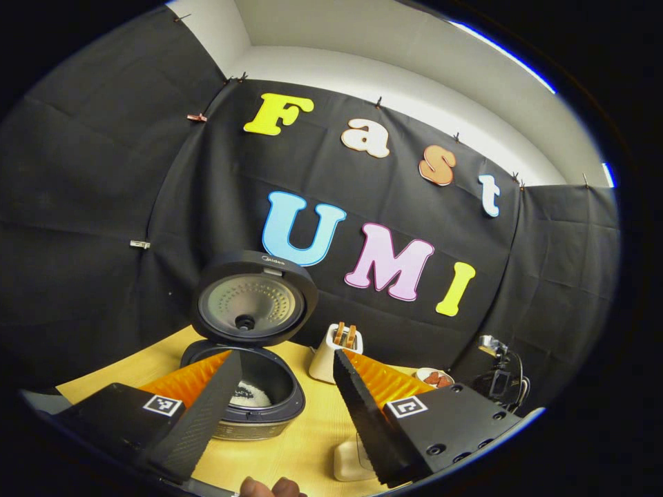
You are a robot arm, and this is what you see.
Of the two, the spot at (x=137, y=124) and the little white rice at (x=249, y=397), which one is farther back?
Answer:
spot at (x=137, y=124)
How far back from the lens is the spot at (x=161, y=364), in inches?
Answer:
14.3
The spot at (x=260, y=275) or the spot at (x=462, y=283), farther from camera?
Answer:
spot at (x=462, y=283)
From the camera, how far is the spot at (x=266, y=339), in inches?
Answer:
17.5
